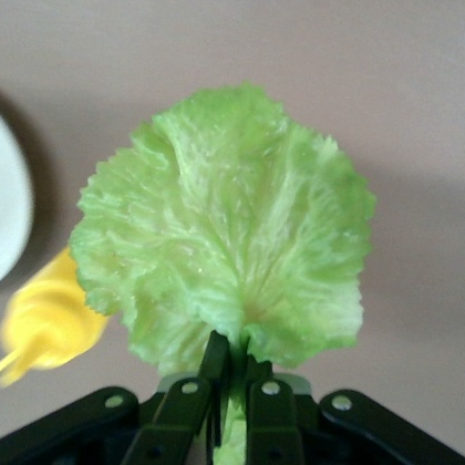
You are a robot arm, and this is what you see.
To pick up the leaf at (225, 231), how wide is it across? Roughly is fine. Looks like 11 centimeters.
